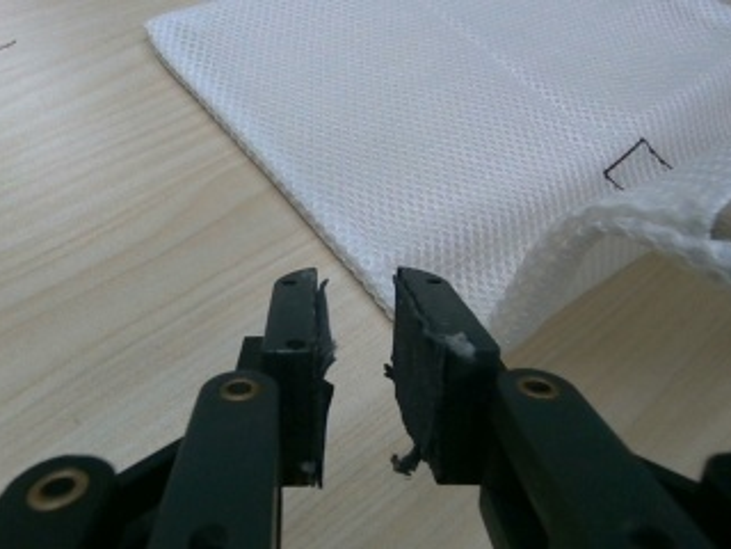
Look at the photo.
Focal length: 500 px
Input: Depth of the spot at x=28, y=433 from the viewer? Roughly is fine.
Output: 135 mm
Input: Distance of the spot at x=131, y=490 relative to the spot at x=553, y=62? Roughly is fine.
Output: 283 mm
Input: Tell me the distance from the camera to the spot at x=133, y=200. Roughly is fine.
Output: 183 mm
